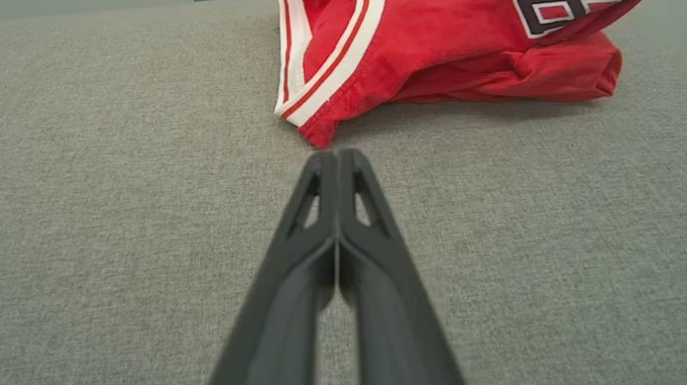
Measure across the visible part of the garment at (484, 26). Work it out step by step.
Actual size ≈ 19.8 cm
Edge pixels: (280, 57), (635, 4)
Size in pixels = √((635 - 280)² + (57 - 4)²) = 359 px
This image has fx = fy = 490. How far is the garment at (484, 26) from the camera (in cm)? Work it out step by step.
Distance from the camera = focal length · actual size / size in pixels = 490 · 19.8 / 359 = 27.0 cm
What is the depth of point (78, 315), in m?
0.20
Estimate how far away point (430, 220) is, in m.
0.23
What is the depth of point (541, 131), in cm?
27.5
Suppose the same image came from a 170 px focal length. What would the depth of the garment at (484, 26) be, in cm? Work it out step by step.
Distance from the camera = focal length · actual size / size in pixels = 170 · 19.8 / 359 = 9.4 cm
